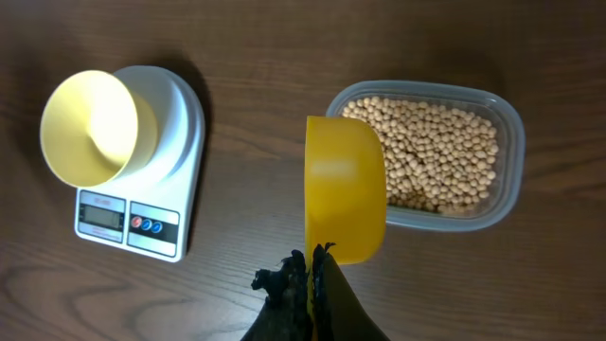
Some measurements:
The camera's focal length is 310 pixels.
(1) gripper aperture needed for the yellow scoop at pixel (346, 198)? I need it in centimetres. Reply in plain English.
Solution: 3.0 centimetres or so.
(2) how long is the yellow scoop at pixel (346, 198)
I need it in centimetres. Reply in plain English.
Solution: About 5.5 centimetres, I think.
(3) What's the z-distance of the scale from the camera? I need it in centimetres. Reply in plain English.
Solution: I'd estimate 36.1 centimetres.
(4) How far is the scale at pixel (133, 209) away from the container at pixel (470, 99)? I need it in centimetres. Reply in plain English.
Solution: Just about 37.0 centimetres.
